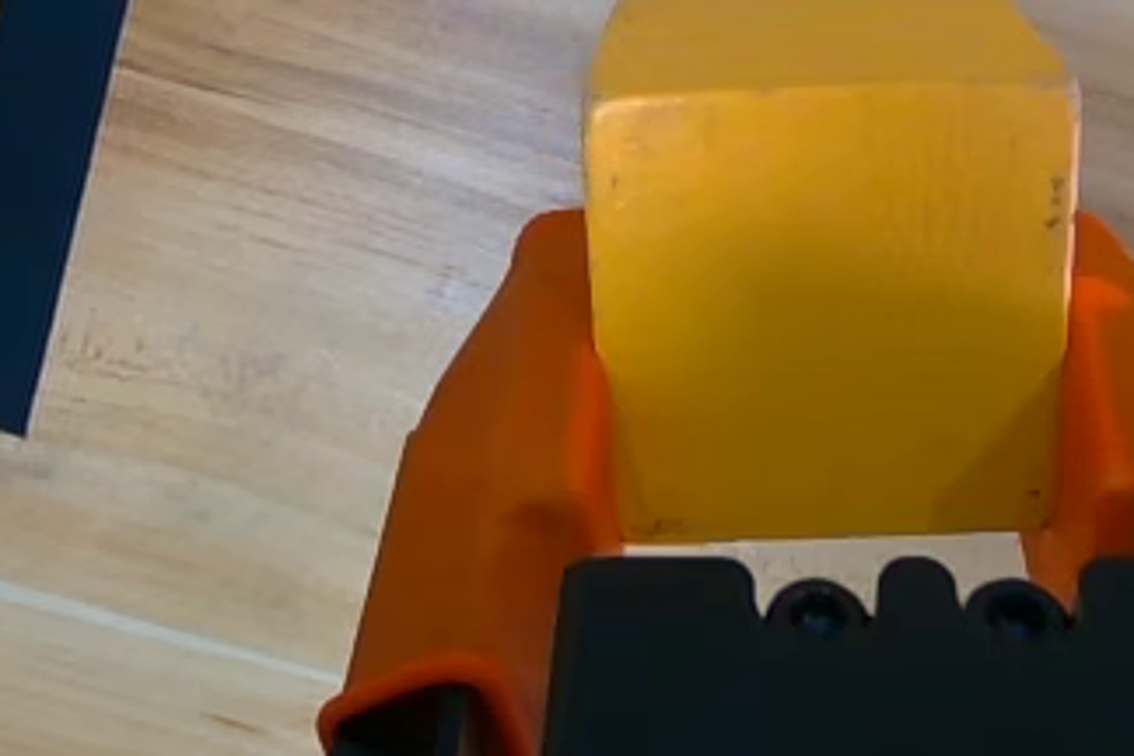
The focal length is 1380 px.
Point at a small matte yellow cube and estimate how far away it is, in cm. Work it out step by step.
Location: (834, 173)
Endpoints: (591, 268), (1067, 258)
Apparent span = sqrt((1067 - 591)^2 + (268 - 258)^2) = 476 px
Real span: about 3.8 cm
Depth = focal length * real span / apparent span = 1380 * 3.8 / 476 = 11.0 cm
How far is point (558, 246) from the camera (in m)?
0.131
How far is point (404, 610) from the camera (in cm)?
9.3
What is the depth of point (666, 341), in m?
0.112
